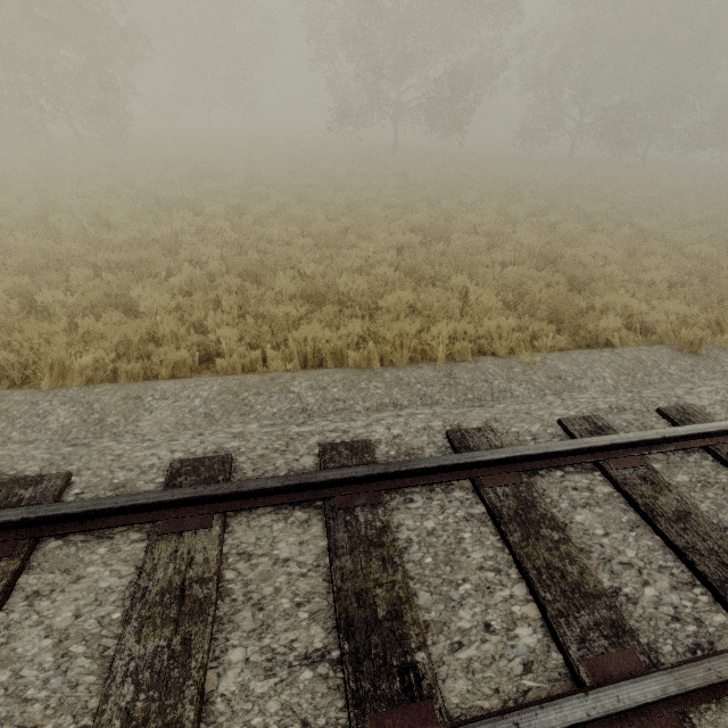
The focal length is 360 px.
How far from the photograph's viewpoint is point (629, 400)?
4133mm

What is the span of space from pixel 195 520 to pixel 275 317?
12.7 ft

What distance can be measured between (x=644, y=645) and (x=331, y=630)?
6.14ft

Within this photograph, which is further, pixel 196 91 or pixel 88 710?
pixel 196 91

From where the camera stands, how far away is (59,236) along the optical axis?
807 cm

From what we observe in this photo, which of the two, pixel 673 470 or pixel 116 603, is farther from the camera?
pixel 673 470

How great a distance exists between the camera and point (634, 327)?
6.41 metres

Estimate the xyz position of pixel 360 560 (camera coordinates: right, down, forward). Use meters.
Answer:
(-0.03, 1.32, 2.44)

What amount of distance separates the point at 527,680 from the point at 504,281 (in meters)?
6.72

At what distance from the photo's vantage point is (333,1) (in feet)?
80.7

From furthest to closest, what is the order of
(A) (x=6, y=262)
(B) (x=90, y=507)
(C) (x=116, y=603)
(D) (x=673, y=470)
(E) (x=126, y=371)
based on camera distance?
(A) (x=6, y=262)
(E) (x=126, y=371)
(D) (x=673, y=470)
(B) (x=90, y=507)
(C) (x=116, y=603)

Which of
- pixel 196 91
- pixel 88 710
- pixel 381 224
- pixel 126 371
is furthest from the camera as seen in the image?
pixel 196 91

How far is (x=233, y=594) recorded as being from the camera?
2285 mm

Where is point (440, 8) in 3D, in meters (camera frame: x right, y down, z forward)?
(5.16, -23.88, 24.45)

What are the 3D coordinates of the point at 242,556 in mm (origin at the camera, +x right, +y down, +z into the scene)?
(-822, 1309, 2471)

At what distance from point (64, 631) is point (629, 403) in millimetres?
5210

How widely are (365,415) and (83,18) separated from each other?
2536 cm

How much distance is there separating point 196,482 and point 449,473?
2042mm

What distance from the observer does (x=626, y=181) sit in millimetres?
21594

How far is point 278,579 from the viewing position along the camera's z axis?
7.75ft

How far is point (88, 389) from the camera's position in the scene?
4.04 metres

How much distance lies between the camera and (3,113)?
63.8ft

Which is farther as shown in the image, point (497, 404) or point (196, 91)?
point (196, 91)
